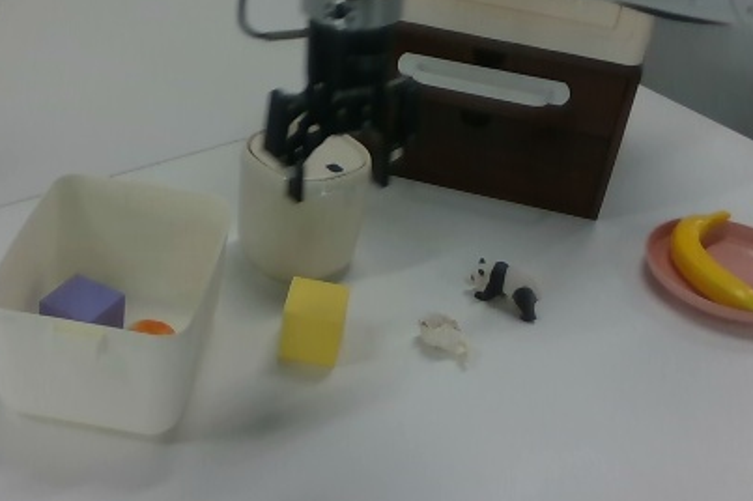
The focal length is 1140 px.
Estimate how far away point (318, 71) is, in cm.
96.7
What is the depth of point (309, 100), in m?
0.980
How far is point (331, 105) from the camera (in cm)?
98.8
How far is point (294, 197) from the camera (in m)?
1.019
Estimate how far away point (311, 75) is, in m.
0.976
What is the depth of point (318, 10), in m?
0.936
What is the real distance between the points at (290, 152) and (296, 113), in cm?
3.6
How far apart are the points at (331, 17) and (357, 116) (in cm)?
10.9
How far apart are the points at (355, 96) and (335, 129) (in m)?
0.034
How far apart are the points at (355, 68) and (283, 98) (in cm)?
6.7
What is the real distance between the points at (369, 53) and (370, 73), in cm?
1.8
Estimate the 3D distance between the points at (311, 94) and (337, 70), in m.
0.036
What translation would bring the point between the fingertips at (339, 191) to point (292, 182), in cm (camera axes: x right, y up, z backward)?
-4.4, 0.7, 3.8
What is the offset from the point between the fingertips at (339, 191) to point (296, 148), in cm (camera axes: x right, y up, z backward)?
-4.0, 3.7, 3.4
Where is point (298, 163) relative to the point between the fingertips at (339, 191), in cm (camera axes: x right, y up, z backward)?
-3.9, 2.3, 5.1
